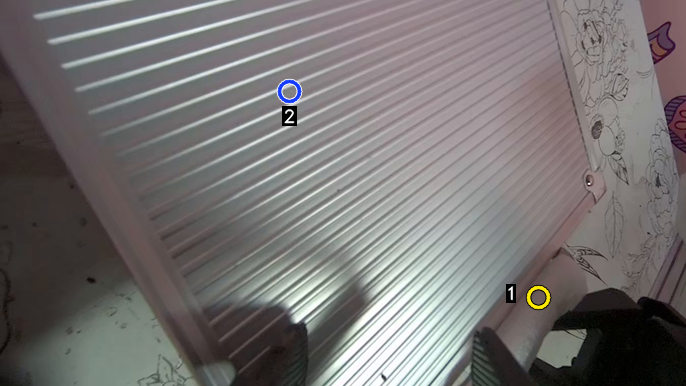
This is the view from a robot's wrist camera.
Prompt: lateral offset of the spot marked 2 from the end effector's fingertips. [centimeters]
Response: 2.9 left

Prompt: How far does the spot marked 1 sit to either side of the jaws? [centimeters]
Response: 6.4 right

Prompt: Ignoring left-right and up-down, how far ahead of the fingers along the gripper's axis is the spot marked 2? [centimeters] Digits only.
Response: 3.3

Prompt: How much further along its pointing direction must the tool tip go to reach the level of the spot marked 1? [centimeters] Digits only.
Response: 4.5

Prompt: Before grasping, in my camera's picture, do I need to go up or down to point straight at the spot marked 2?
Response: up

